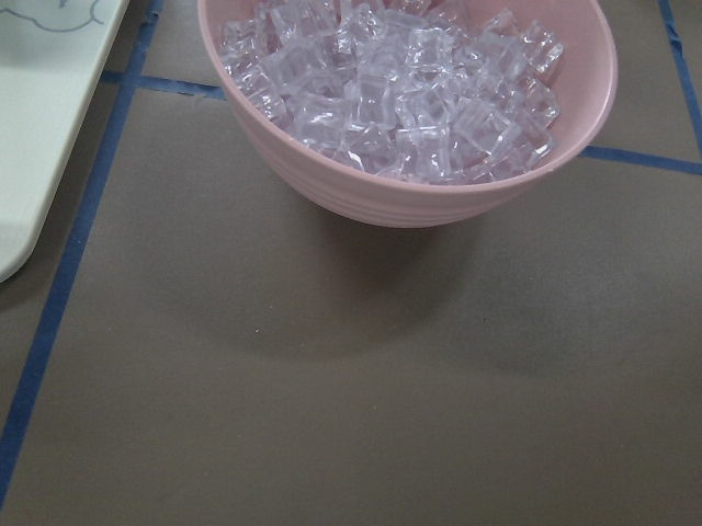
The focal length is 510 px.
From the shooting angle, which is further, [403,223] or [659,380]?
[659,380]

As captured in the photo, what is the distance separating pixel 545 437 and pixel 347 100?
20.3cm

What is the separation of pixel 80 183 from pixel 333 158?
15.0 cm

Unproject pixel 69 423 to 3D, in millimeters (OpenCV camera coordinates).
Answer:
(-131, 73, 237)

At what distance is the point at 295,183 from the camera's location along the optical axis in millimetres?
242

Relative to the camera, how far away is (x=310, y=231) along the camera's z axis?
295mm

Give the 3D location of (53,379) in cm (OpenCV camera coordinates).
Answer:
(-14.3, 5.4, 24.3)

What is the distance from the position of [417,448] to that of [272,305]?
0.105m

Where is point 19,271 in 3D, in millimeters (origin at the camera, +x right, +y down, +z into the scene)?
(-171, 3, 262)

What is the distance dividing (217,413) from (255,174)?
0.139 metres

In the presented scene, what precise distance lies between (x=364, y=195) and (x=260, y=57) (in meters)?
0.097

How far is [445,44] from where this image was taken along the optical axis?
0.278 m

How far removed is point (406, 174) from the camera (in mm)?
242

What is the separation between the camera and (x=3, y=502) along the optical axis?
0.220m

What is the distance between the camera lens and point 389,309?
0.927ft

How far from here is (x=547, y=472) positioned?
0.259 metres

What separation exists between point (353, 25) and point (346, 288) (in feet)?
0.476

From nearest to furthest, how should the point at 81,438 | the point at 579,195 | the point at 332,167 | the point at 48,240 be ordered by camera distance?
the point at 332,167
the point at 81,438
the point at 48,240
the point at 579,195

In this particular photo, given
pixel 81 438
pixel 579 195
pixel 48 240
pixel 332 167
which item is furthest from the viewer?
pixel 579 195

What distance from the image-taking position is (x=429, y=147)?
246 mm

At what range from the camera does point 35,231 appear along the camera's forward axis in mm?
262

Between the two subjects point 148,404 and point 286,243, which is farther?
point 286,243
